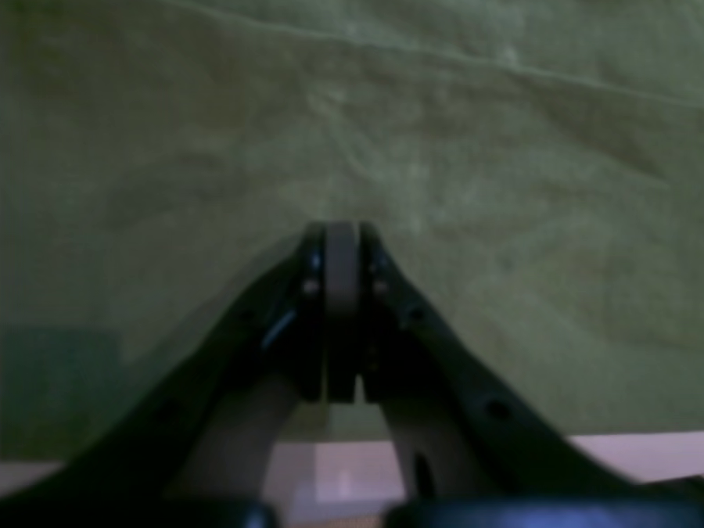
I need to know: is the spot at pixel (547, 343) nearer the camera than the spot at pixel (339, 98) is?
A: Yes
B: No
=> B
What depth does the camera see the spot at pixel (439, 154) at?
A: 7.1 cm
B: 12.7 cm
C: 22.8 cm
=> B
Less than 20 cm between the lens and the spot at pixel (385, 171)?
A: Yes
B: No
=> A
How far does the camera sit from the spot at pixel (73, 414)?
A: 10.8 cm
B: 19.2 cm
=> A
